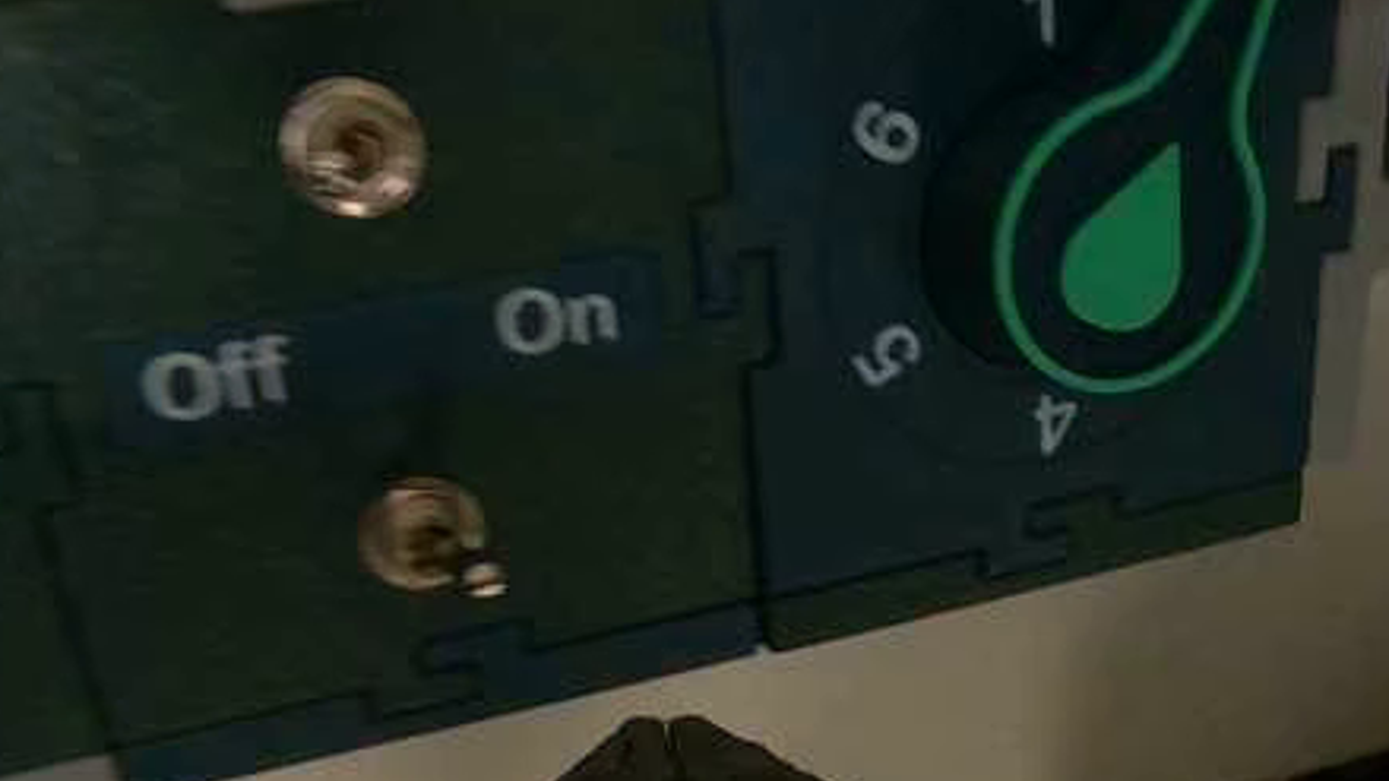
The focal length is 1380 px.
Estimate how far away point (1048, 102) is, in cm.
18.8
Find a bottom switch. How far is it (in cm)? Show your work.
Location: (425, 535)
Endpoints: (359, 537), (488, 537)
Size in pixels = 488 - 359 = 129 px
Actual size: about 1.9 cm
Distance from the camera = focal length * actual size / size in pixels = 1380 * 1.9 / 129 = 20.3 cm
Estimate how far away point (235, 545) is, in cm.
19.4
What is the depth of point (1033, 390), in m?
0.217
